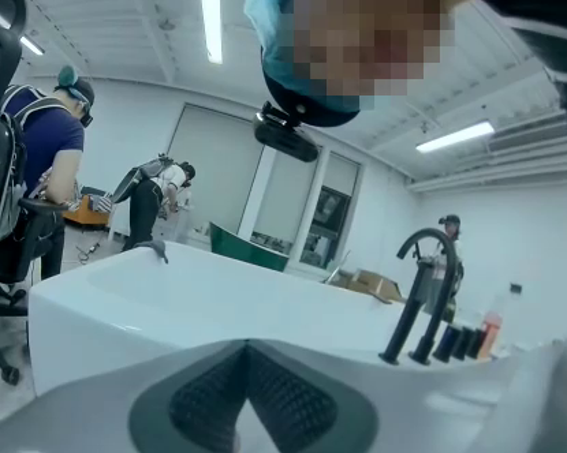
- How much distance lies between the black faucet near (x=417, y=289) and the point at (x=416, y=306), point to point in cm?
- 3 cm.
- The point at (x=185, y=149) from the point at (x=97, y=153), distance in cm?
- 152 cm.
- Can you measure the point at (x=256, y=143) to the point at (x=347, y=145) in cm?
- 167 cm.
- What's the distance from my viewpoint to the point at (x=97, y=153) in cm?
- 241 cm.
